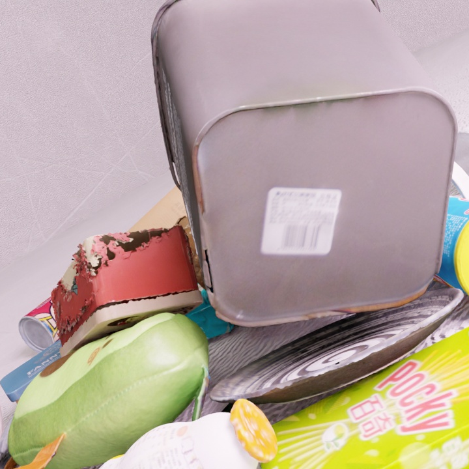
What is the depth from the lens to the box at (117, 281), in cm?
50.7
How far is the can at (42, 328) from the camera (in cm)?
88.4
